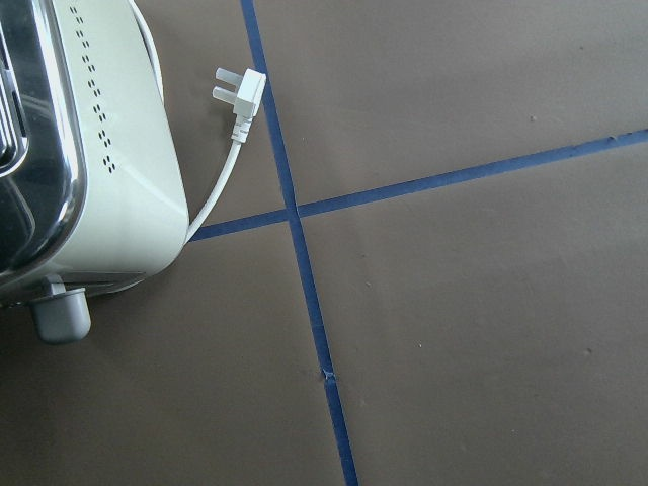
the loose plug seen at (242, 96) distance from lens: 0.353 metres
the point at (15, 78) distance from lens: 0.199 metres
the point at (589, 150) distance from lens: 0.380 metres
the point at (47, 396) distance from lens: 0.379 metres
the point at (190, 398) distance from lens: 0.377 metres
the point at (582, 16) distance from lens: 0.385 metres
